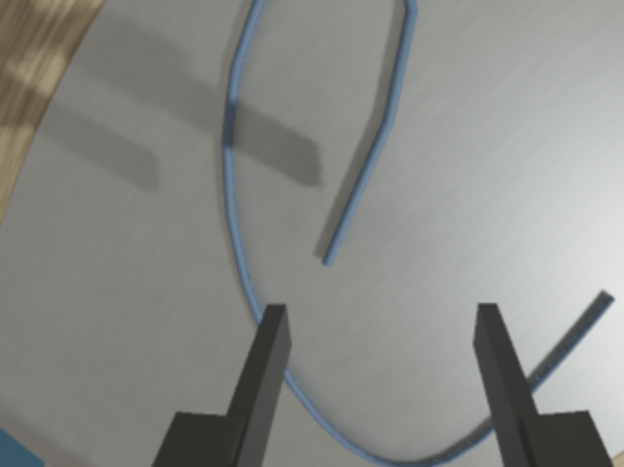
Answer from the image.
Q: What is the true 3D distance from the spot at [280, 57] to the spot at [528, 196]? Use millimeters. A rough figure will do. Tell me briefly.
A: About 106 mm, straight-line.
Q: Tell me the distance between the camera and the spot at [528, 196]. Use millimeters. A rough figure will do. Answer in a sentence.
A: I'd say 164 mm.
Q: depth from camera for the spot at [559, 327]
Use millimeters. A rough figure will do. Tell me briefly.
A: 183 mm, roughly.
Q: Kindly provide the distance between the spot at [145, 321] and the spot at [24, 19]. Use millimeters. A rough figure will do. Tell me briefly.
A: Somewhere around 154 mm.
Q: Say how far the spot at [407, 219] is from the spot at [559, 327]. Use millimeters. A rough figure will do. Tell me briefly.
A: ~87 mm
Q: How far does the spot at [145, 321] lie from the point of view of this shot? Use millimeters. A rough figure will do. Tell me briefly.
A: 215 mm from the camera.
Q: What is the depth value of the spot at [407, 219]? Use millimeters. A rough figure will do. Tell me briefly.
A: Roughly 175 mm from the viewpoint.
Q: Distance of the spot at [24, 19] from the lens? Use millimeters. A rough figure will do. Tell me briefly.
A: Depth: 165 mm.
